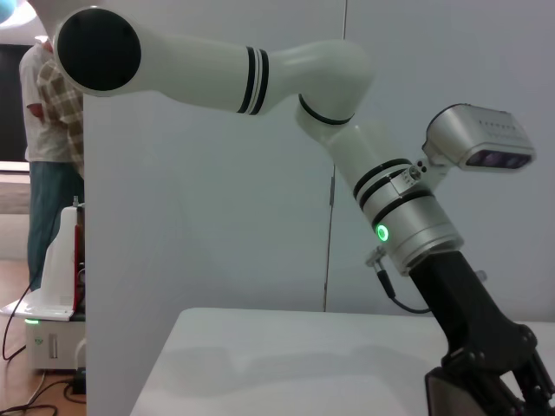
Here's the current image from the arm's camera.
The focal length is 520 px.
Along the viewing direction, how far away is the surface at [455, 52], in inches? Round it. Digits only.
30
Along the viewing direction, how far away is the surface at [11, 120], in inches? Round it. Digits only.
173
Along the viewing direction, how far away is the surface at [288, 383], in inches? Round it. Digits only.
23
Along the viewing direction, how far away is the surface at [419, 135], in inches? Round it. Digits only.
31
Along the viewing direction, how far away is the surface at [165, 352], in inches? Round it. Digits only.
25
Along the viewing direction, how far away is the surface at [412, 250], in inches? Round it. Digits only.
17
